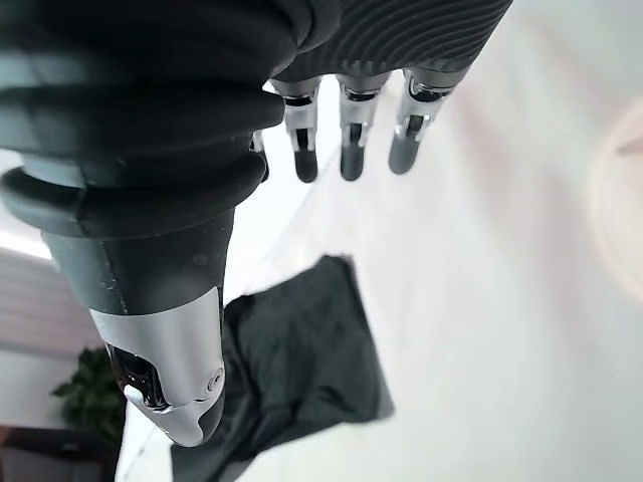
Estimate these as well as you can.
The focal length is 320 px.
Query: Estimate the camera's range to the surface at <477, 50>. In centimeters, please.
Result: about 9.1 centimeters
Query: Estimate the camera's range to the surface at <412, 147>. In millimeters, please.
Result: about 147 millimeters
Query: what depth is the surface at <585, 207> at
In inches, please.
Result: about 8.6 inches
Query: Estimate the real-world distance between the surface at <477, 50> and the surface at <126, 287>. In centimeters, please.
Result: about 10.9 centimeters
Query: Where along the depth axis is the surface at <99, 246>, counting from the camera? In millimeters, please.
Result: about 50 millimeters
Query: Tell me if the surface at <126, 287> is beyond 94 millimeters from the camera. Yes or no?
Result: no
